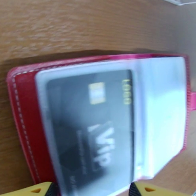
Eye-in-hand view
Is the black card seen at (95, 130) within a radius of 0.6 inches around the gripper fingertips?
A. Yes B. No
B
